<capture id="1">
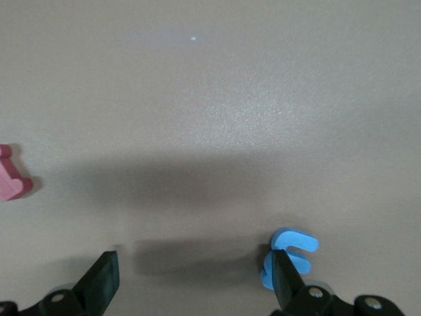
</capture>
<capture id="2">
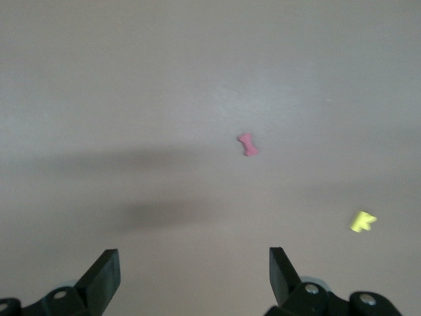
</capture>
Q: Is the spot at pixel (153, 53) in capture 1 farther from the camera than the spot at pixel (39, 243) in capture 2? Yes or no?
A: No
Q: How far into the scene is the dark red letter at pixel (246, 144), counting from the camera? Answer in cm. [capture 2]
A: Around 35.6 centimetres
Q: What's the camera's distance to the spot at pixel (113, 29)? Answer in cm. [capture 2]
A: Around 33.5 centimetres
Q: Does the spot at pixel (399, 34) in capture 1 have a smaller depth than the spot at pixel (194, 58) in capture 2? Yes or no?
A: Yes
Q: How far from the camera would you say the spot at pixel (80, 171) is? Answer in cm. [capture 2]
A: Around 35.3 centimetres
